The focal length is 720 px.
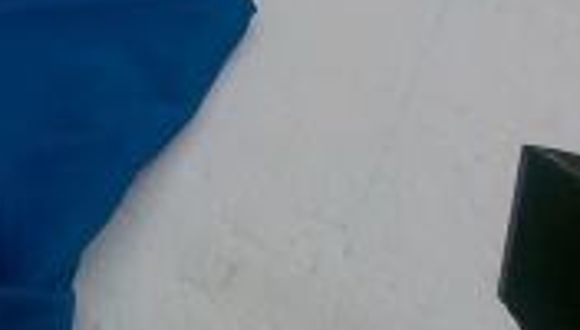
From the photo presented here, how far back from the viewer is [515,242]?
109mm

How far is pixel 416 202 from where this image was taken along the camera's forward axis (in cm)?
19.7

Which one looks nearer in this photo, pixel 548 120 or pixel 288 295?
pixel 288 295

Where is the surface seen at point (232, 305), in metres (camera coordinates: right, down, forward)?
(-0.014, 0.032, 0.164)

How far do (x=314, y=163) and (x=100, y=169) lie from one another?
0.060m

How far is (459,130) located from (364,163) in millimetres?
35

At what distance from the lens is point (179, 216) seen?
0.178 metres

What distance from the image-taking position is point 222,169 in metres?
0.192

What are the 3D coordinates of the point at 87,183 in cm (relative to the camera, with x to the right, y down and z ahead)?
(-4.9, 0.4, 16.9)

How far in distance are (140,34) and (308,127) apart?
0.057 metres

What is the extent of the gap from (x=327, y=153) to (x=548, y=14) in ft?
0.390

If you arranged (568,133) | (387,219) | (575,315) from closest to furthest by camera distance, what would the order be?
(575,315) < (387,219) < (568,133)

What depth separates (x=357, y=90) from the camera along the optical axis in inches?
8.87

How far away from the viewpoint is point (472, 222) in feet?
0.641

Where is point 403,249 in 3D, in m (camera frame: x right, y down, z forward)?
(0.027, 0.021, 0.185)

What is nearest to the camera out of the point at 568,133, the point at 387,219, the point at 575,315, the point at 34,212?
the point at 575,315

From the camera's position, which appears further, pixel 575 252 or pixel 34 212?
pixel 34 212

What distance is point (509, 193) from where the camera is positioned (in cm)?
20.6

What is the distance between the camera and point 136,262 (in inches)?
6.55

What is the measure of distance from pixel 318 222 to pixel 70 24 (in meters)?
0.095

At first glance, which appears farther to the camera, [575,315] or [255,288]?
[255,288]

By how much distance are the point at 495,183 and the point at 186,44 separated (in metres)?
0.096

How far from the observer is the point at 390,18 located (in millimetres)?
256
